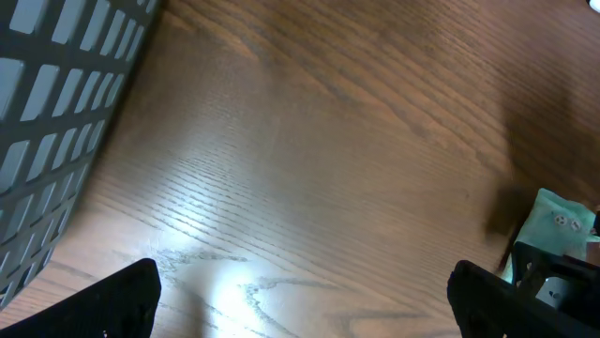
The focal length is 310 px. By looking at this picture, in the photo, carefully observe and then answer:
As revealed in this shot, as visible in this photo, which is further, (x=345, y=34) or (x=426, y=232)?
(x=426, y=232)

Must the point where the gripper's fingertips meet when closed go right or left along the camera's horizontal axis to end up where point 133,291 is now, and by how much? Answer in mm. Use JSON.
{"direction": "left", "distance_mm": 47}

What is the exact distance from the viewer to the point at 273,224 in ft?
1.007

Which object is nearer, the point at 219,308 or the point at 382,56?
the point at 382,56

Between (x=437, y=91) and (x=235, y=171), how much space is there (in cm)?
21.3

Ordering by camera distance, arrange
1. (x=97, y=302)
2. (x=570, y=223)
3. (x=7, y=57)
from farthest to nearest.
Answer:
(x=570, y=223), (x=7, y=57), (x=97, y=302)

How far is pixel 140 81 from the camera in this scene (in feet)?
0.867

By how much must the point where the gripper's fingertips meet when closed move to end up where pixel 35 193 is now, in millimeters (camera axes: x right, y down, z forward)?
(-170, -18, 97)

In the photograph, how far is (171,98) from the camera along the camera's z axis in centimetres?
27.0

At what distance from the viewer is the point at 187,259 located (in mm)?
303

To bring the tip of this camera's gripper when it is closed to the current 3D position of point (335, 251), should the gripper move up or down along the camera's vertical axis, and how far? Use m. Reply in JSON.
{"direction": "down", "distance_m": 0.052}

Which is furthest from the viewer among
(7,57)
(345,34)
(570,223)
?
(570,223)

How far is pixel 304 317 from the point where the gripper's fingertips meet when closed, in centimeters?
27.0

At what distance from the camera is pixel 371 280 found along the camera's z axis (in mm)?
334

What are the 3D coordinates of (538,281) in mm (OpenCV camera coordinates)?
(188, 89, 240)

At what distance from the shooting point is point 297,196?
30.4 centimetres

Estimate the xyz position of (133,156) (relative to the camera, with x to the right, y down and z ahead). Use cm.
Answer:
(-15.4, -1.2, 27.6)

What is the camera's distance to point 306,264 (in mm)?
320

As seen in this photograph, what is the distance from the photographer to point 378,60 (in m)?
0.287

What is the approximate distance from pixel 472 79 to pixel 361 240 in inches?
7.82

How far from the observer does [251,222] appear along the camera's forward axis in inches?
11.95

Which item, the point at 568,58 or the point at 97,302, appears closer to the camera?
the point at 97,302

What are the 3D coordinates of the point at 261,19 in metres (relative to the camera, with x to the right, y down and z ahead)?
(-0.036, -0.132, 0.267)

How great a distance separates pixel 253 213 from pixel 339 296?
0.441 feet

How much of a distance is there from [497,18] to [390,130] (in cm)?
15.0

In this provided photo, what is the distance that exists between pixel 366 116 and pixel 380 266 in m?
0.162

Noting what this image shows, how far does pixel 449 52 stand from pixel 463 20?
0.032 metres
